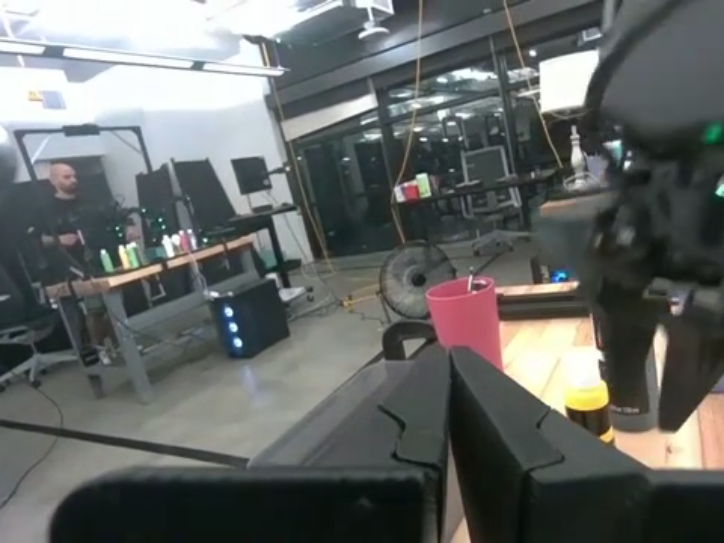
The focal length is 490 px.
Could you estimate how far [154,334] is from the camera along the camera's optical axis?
3460mm

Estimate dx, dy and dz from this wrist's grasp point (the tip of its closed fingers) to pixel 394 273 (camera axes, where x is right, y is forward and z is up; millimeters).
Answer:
(208, 3225, 4)

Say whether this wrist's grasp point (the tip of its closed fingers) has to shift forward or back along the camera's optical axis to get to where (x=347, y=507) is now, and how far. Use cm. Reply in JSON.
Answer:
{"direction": "back", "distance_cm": 7.3}

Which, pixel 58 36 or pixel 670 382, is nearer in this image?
pixel 670 382

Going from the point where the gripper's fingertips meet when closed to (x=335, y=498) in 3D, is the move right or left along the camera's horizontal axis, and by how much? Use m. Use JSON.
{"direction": "left", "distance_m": 0.023}

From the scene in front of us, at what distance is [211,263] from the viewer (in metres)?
3.645

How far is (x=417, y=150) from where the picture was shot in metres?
4.987

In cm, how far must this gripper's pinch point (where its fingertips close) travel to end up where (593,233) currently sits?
15.6

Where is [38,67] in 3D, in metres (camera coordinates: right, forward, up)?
(-2.695, 4.364, 1.714)

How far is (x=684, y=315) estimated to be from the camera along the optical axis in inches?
8.96

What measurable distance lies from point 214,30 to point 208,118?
32.53 inches

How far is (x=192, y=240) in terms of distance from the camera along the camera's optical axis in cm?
353.9

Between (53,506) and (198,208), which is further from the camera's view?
(198,208)

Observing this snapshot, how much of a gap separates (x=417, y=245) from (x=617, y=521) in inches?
133.76

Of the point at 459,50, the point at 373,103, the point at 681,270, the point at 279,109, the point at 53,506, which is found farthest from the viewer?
the point at 279,109

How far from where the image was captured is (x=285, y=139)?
5623mm

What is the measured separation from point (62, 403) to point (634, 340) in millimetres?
4180

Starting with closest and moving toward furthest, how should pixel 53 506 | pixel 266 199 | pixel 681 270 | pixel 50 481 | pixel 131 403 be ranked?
pixel 681 270 → pixel 53 506 → pixel 50 481 → pixel 131 403 → pixel 266 199

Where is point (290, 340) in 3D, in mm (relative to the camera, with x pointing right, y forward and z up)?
(-539, 3830, -529)

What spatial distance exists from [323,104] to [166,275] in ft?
8.918

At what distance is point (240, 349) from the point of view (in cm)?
357.1

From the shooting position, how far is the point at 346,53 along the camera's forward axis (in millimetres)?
5113

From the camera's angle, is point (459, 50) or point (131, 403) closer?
point (131, 403)

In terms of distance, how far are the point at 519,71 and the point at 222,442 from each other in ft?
12.876

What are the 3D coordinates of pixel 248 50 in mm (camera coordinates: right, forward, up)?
(-1122, 5013, 2207)

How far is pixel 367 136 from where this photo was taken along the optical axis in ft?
17.023

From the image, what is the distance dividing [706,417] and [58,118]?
16.932 ft
